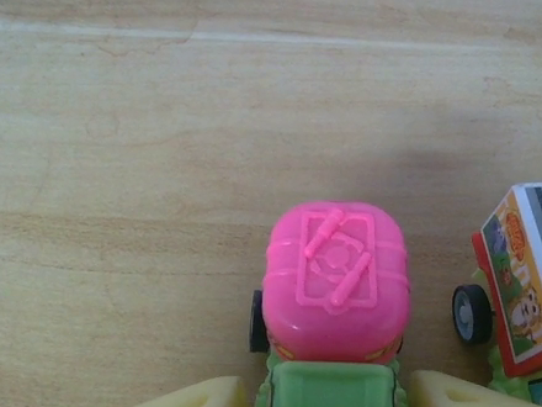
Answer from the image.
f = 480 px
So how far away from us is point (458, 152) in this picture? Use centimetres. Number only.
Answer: 13.1
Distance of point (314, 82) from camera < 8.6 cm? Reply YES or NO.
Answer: NO
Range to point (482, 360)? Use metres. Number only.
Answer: 0.101
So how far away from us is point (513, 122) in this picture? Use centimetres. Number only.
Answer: 13.5
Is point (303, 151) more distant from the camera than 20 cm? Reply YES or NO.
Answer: NO
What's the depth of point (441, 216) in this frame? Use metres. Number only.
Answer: 0.121
